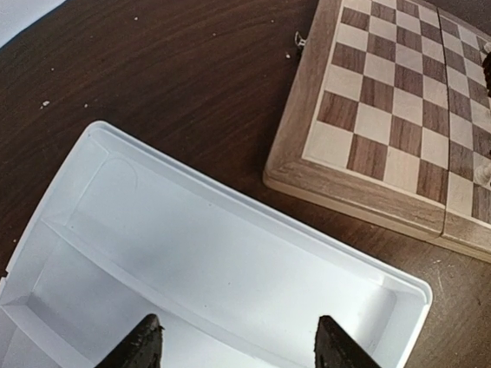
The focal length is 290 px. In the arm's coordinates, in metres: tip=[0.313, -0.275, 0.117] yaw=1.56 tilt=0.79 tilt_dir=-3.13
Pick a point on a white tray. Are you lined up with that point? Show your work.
White tray: pixel (133, 235)
Spot straight below the gripper: (242, 309)
Gap right in the picture ≈ -0.082 m
Gap up in the picture ≈ 0.051 m
Picture right, in the arm's axes = (cos(yaw), sin(yaw)) = (cos(1.56), sin(1.56)) = (0.011, 1.000)
Picture up, in the arm's axes = (-sin(yaw), cos(yaw)) = (-1.000, 0.011)
Move = gap right * picture right + gap up * picture up = -0.082 * (0.011, 1.000) + 0.051 * (-1.000, 0.011) = (-0.052, -0.081) m
Goal = tip + move = (0.313, -0.275) + (-0.052, -0.081) = (0.261, -0.356) m
Distance to move = sqrt((-0.052)^2 + (-0.081)^2) = 0.096 m
Lined up (within 0.02 m)? 0.096 >= 0.02, so no
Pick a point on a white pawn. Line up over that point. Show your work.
White pawn: pixel (485, 171)
Spot straight below the gripper: (242, 309)
Gap right in the picture ≈ 0.215 m
Gap up in the picture ≈ 0.093 m
Picture right, in the arm's axes = (cos(yaw), sin(yaw)) = (cos(1.56), sin(1.56)) = (0.011, 1.000)
Picture up, in the arm's axes = (-sin(yaw), cos(yaw)) = (-1.000, 0.011)
Move = gap right * picture right + gap up * picture up = 0.215 * (0.011, 1.000) + 0.093 * (-1.000, 0.011) = (-0.091, 0.216) m
Goal = tip + move = (0.313, -0.275) + (-0.091, 0.216) = (0.222, -0.059) m
Distance to move = sqrt((-0.091)^2 + 0.216^2) = 0.234 m
Lined up already (within 0.02 m)? 0.234 >= 0.02, so no
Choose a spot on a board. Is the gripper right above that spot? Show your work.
Board: pixel (387, 131)
Spot straight below the gripper: (242, 309)
Gap right in the picture ≈ 0.114 m
Gap up in the picture ≈ 0.125 m
Picture right, in the arm's axes = (cos(yaw), sin(yaw)) = (cos(1.56), sin(1.56)) = (0.011, 1.000)
Picture up, in the arm's axes = (-sin(yaw), cos(yaw)) = (-1.000, 0.011)
Move = gap right * picture right + gap up * picture up = 0.114 * (0.011, 1.000) + 0.125 * (-1.000, 0.011) = (-0.124, 0.115) m
Goal = tip + move = (0.313, -0.275) + (-0.124, 0.115) = (0.189, -0.160) m
Distance to move = sqrt((-0.124)^2 + 0.115^2) = 0.169 m
Lined up (within 0.02 m)? 0.169 >= 0.02, so no
